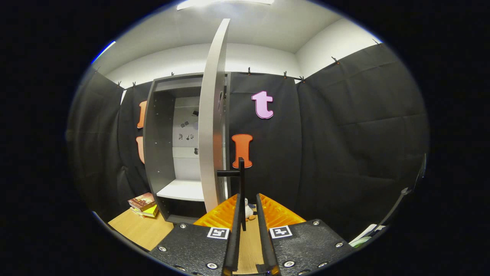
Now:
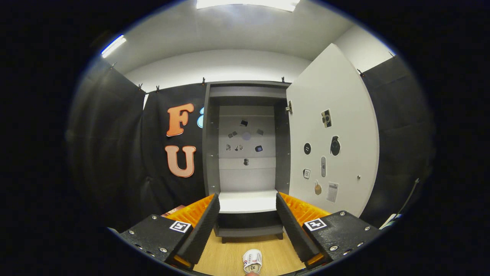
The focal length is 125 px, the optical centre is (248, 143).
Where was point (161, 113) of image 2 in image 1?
[134, 107]
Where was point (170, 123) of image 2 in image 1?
[140, 116]
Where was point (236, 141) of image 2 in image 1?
[188, 131]
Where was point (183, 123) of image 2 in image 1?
hidden
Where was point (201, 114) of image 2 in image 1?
hidden
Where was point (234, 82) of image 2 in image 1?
[175, 76]
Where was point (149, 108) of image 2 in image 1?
[125, 103]
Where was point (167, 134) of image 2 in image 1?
[138, 126]
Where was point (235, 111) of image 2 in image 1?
[190, 102]
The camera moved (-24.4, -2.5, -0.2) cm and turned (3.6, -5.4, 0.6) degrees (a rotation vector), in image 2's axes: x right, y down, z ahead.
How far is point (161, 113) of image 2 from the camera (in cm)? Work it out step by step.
In image 1: (134, 107)
Lens distortion: too large to triangulate
Depth by eye ~ 91.3 cm
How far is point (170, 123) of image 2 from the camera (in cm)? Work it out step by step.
In image 1: (140, 116)
Lens distortion: too large to triangulate
Depth by eye ~ 91.0 cm
